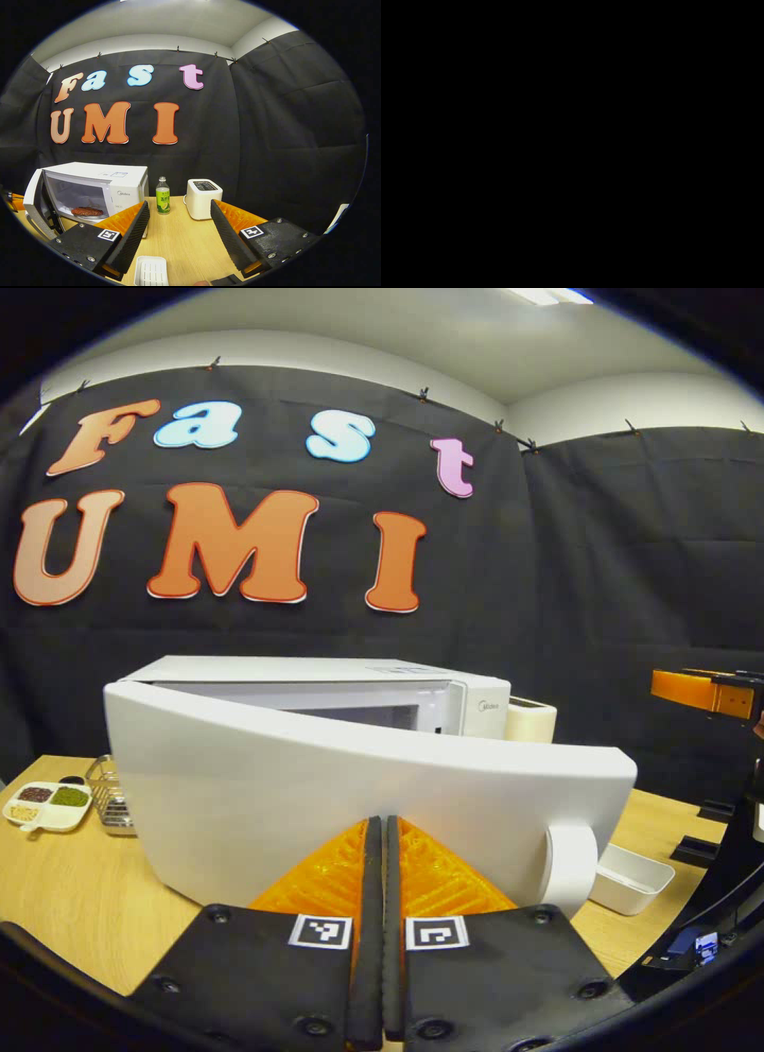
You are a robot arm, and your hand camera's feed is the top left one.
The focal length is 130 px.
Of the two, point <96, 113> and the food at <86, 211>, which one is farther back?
point <96, 113>
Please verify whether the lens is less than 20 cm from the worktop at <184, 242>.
nope
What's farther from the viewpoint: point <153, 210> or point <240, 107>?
point <240, 107>
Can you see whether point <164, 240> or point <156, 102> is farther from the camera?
point <156, 102>
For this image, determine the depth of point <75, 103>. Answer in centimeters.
approx. 60.2 cm
